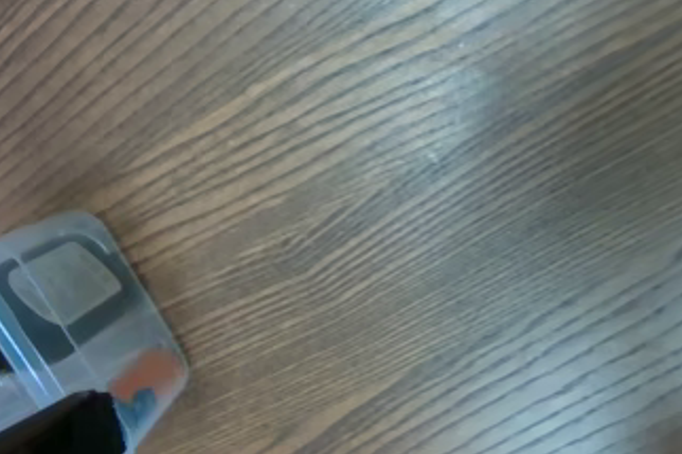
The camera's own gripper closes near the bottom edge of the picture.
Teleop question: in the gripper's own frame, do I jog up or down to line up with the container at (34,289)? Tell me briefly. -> It's down.
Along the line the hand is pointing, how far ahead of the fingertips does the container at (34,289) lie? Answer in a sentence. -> Projected onto the approach axis, the distance from the fingertips to the container at (34,289) comes to 181 mm.
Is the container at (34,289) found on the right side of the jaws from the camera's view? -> nope
